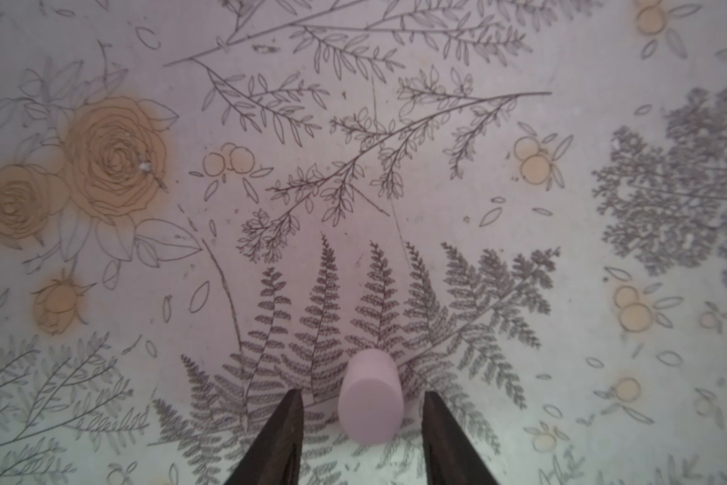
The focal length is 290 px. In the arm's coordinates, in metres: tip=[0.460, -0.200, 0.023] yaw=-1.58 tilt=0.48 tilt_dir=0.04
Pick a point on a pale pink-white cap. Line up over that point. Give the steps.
Pale pink-white cap: at (371, 398)
Spot straight below the gripper: (370, 400)
Error right in the image ≈ 0.001 m
Error up in the image ≈ 0.007 m
Image right, in the arm's axes = (cos(yaw), sin(yaw)) = (cos(-1.58), sin(-1.58)) = (-0.009, -1.000)
Image up, in the arm's axes = (-sin(yaw), cos(yaw)) = (1.000, -0.009)
Move = error right × image right + error up × image up = 0.001 × (-0.009, -1.000) + 0.007 × (1.000, -0.009) = (0.007, -0.001) m
Goal = tip + move = (0.460, -0.200) + (0.007, -0.001) = (0.467, -0.201) m
Length of the move = √(0.007² + (-0.001)²) = 0.007 m
Lined up to begin with (within 0.02 m)? 0.007 < 0.02, so yes
